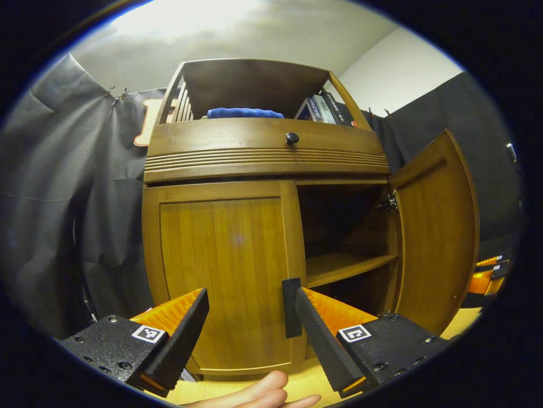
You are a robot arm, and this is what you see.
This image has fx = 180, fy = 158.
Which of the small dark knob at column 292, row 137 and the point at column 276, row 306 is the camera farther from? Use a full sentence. For the small dark knob at column 292, row 137 versus the point at column 276, row 306, the deeper object is the small dark knob at column 292, row 137.
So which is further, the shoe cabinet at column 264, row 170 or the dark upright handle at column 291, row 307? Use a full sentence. Of the two, the shoe cabinet at column 264, row 170 and the dark upright handle at column 291, row 307, the farther is the shoe cabinet.
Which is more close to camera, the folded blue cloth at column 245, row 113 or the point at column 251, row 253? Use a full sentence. Between the folded blue cloth at column 245, row 113 and the point at column 251, row 253, the lens is nearest to the point at column 251, row 253.
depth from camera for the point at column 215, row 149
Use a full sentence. Seen from the camera, the point at column 215, row 149 lies at a depth of 30.1 cm.
